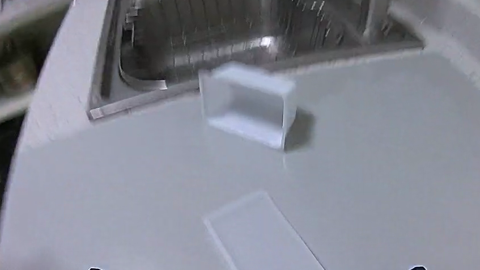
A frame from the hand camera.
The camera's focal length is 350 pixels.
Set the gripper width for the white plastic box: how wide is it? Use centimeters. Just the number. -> 6.0
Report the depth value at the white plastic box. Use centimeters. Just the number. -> 28.4
